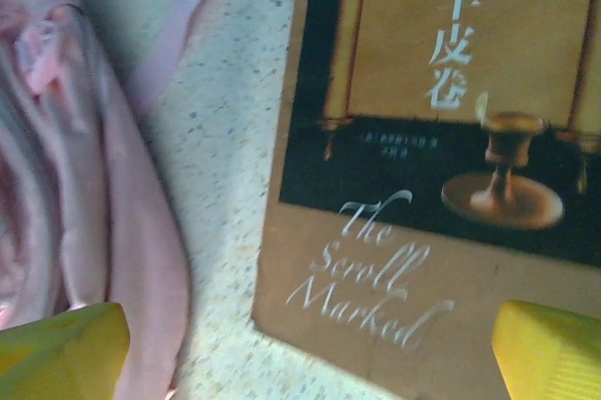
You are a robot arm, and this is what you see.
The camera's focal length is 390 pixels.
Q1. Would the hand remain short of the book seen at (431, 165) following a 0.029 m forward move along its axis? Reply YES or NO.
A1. YES

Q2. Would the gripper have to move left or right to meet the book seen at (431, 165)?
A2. Right

